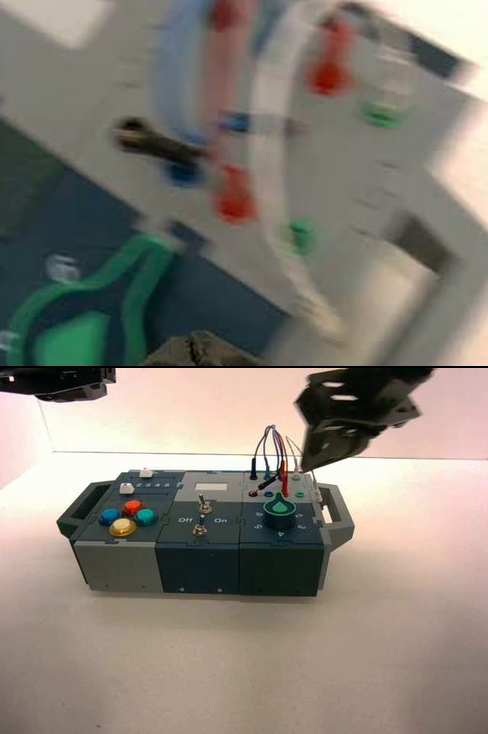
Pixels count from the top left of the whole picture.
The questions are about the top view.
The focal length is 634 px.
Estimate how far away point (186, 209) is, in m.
0.22
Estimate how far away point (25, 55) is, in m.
0.24
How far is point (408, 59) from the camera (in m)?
0.22
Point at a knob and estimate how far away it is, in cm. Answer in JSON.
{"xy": [83, 343], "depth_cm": 20.0}
